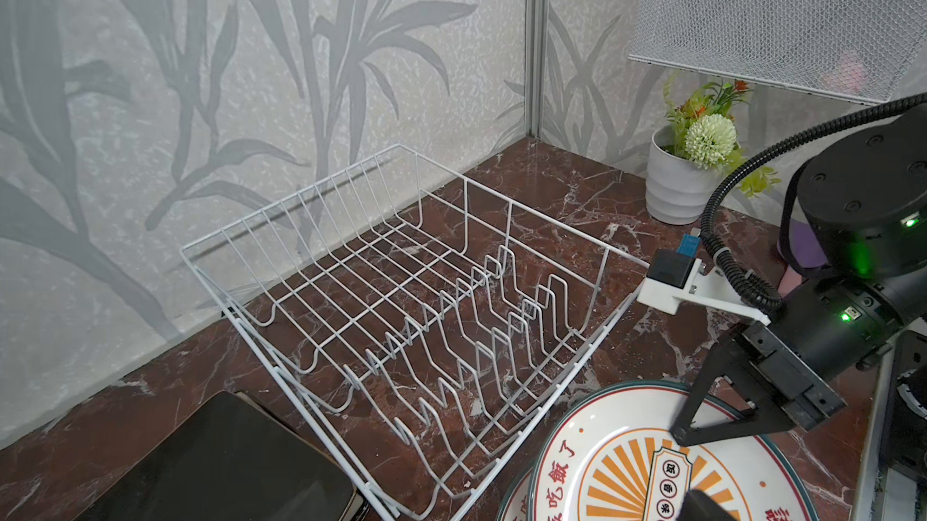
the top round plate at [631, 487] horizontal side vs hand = Right.
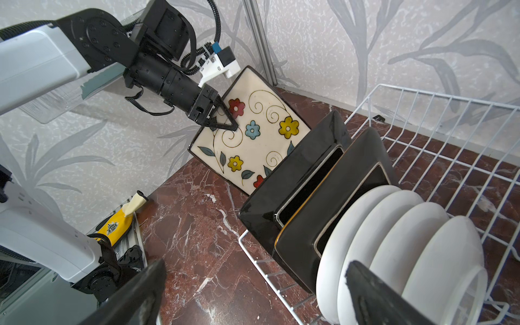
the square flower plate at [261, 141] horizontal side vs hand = Right.
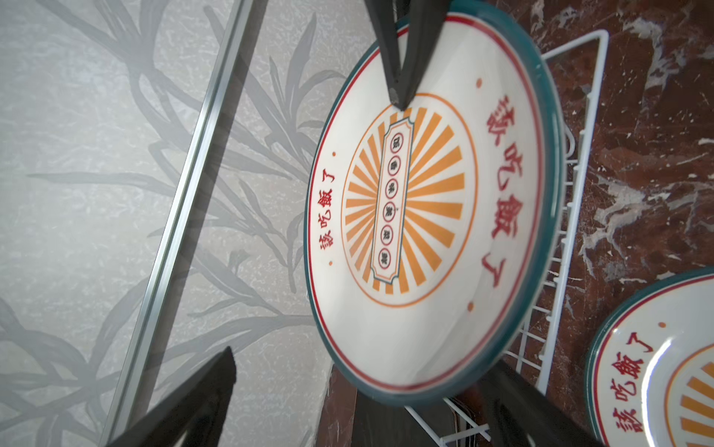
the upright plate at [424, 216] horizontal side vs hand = Right.
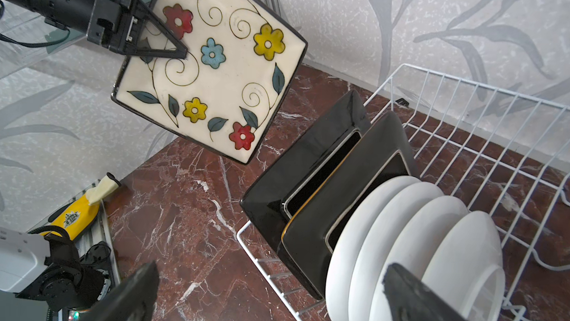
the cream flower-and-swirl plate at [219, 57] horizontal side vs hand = Left.
